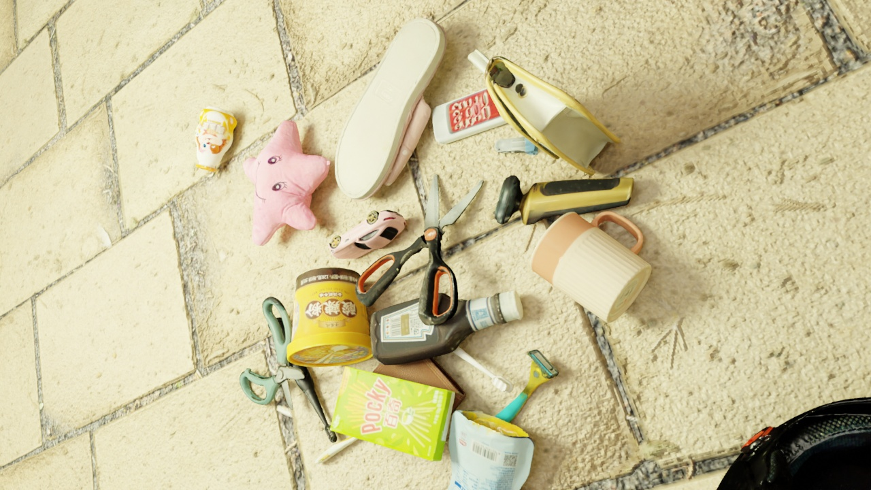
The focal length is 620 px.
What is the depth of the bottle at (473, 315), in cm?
78.8
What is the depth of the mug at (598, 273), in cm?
70.0
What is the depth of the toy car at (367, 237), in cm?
88.5
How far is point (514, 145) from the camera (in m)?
0.792
